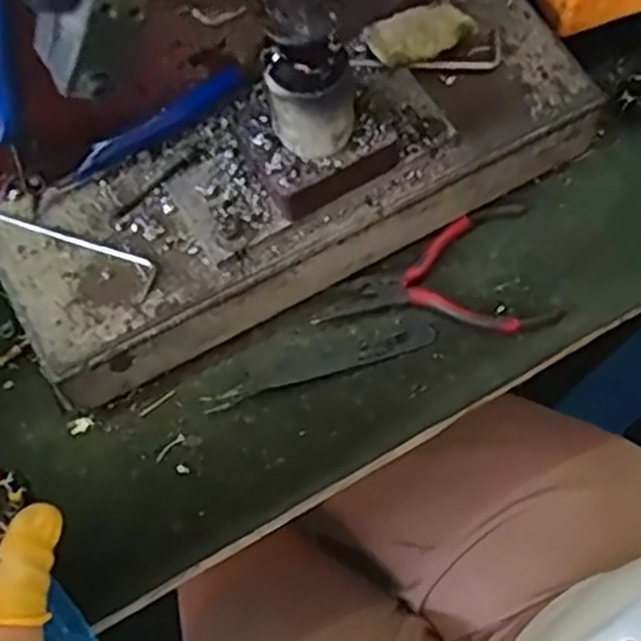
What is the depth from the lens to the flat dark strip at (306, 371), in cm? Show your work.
Opposite edges: (201, 399), (436, 330)
True span across the line of sight ≈ 12.2 cm
Apparent span = √((436 - 201)² + (399 - 330)²) = 245 px
Focal length ≈ 780 px
Distance from the camera = focal length × true span / apparent span = 780 × 12.2 / 245 = 38.8 cm
